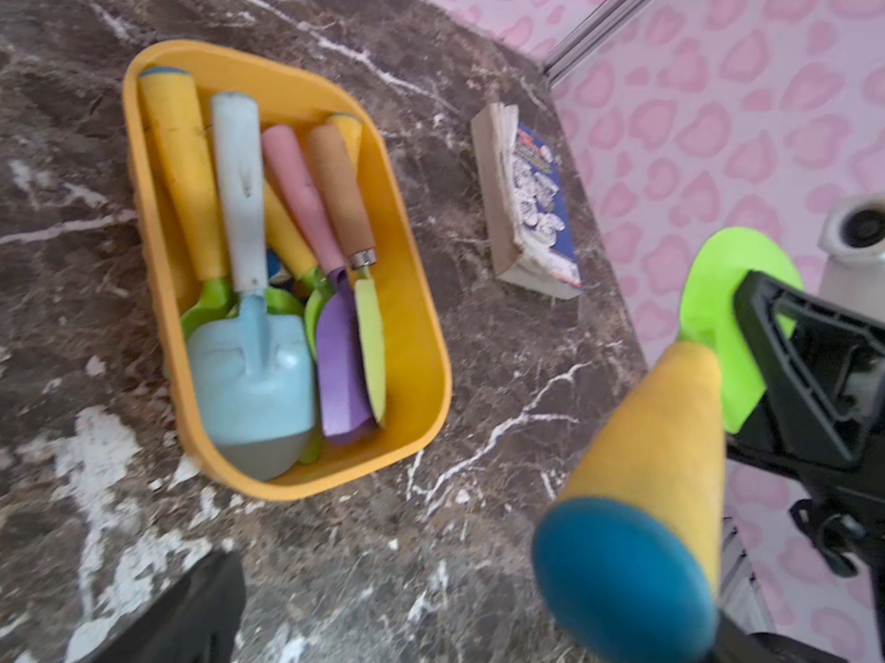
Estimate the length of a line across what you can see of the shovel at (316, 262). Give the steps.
Actual size ≈ 19.7 cm
Opposite edges: (288, 126), (354, 441)
Size in the image = √((354 − 288)² + (441 − 126)²) = 322 px
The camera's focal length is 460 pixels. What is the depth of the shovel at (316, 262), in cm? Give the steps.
Distance = focal length × actual size / size in the image = 460 × 19.7 / 322 = 28.1 cm
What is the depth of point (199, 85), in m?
0.269
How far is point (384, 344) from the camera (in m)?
0.306
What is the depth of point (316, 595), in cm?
27.5
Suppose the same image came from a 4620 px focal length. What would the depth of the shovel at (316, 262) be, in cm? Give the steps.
Distance = focal length × actual size / size in the image = 4620 × 19.7 / 322 = 282.7 cm
